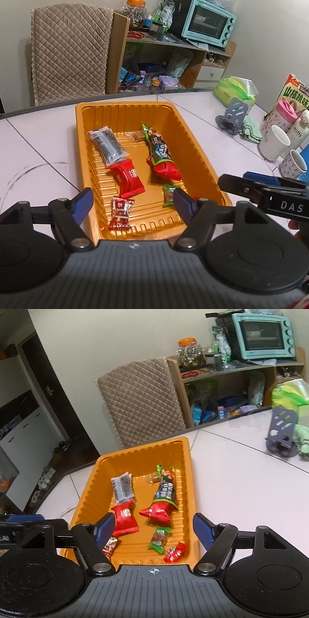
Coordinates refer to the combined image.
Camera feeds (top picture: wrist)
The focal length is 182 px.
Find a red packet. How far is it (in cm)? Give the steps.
Location: (129, 178)
Edge pixels: (119, 162), (133, 196)
Span in pixels = √((133 - 119)² + (196 - 162)²) = 37 px
True span ≈ 6.4 cm
Distance from the camera = focal length × true span / span in pixels = 182 × 6.4 / 37 = 31.5 cm
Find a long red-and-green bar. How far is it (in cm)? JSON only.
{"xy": [160, 153], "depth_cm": 34.4}
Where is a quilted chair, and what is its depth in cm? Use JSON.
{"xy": [70, 54], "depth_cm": 83.8}
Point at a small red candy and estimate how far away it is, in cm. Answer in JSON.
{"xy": [120, 212], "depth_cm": 26.2}
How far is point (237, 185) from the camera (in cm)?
16.1
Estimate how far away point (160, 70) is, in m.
1.25
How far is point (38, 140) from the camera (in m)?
0.34
